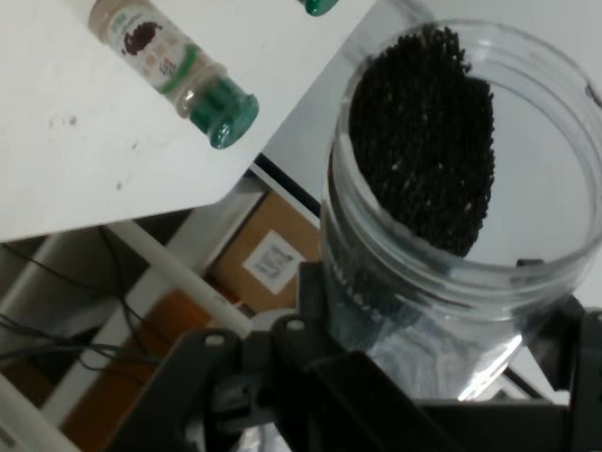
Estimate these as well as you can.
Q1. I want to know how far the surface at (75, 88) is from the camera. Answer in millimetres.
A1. The surface at (75, 88) sits about 420mm away.

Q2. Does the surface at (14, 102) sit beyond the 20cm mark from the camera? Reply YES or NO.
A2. YES

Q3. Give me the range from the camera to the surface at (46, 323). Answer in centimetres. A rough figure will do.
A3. It's about 149cm away.

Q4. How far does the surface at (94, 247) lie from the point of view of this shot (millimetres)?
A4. Looks like 1343mm.

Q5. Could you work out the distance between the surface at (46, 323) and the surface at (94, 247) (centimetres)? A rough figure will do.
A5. Around 26cm.

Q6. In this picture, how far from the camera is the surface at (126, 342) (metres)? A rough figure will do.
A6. Somewhere near 1.28m.

